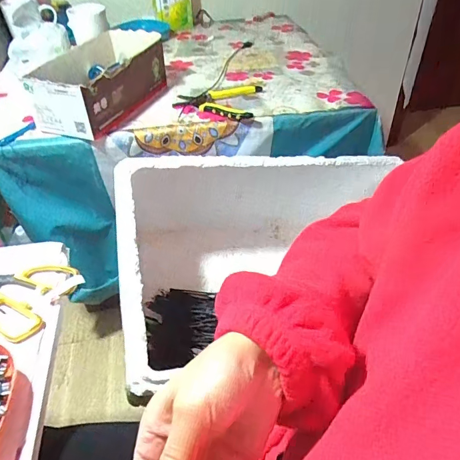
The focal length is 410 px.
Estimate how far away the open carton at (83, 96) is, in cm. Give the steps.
Endpoints: (34, 121), (163, 53)
Actual span: about 27.0 cm
Apparent span = sqrt((163 - 34)^2 + (121 - 53)^2) = 146 px
Distance = focal length * actual span / apparent span = 410 * 27.0 / 146 = 75.8 cm
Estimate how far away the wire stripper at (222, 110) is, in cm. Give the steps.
Endpoints: (172, 104), (261, 92)
Actual span: about 16.9 cm
Apparent span = sqrt((261 - 172)^2 + (104 - 92)^2) = 90 px
Distance = focal length * actual span / apparent span = 410 * 16.9 / 90 = 77.0 cm
